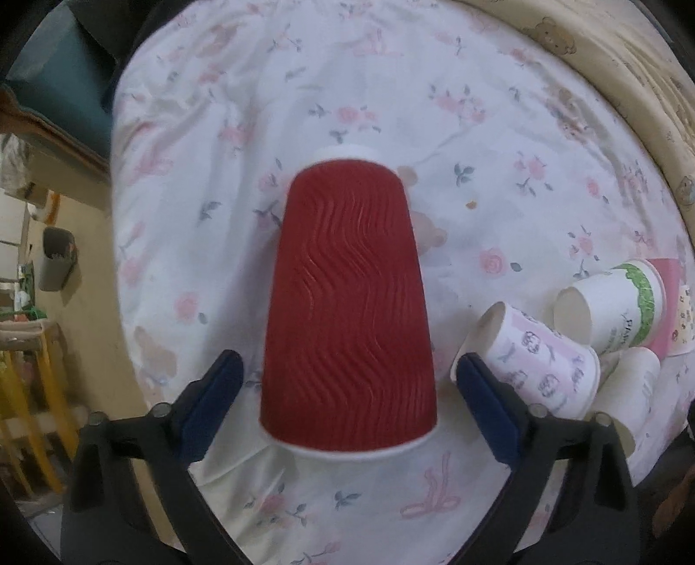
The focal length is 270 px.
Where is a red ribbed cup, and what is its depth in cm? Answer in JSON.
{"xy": [348, 373], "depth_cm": 8.6}
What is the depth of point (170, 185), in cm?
15.9
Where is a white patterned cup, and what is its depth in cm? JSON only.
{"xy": [554, 371], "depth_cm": 9.5}
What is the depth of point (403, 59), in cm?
17.8
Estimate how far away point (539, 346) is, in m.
0.102
